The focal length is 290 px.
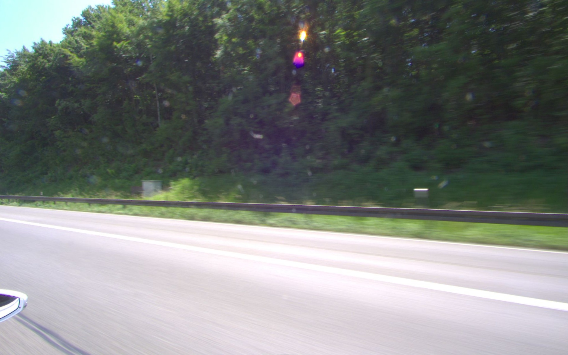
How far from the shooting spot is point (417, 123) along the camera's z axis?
602 inches

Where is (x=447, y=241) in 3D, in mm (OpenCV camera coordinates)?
(4226, 1465, 7531)

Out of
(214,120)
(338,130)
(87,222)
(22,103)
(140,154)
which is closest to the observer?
(87,222)

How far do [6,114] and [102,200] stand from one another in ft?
187

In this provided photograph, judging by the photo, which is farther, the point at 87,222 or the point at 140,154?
the point at 140,154

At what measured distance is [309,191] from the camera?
14191mm

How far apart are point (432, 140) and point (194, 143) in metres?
19.2

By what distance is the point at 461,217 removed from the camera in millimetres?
7901

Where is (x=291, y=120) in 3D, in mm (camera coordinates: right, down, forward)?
(445, -3910, 19074)

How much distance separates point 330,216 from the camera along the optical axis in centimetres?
1077

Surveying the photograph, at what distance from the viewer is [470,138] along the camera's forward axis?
14431 millimetres

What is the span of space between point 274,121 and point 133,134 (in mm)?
21769

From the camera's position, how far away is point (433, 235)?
7916mm

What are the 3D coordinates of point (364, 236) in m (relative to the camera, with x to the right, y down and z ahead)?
(2.29, 1.48, 8.37)

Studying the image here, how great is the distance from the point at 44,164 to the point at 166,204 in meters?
38.8

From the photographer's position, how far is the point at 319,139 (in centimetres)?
1914

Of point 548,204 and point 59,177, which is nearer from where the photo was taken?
point 548,204

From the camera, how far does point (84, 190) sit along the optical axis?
2516 cm

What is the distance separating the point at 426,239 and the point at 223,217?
764 cm

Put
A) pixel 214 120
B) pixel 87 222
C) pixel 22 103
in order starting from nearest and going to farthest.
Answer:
pixel 87 222 → pixel 214 120 → pixel 22 103

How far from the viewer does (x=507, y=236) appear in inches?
282

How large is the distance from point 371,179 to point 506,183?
4.85 meters

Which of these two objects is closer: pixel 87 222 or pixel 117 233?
pixel 117 233
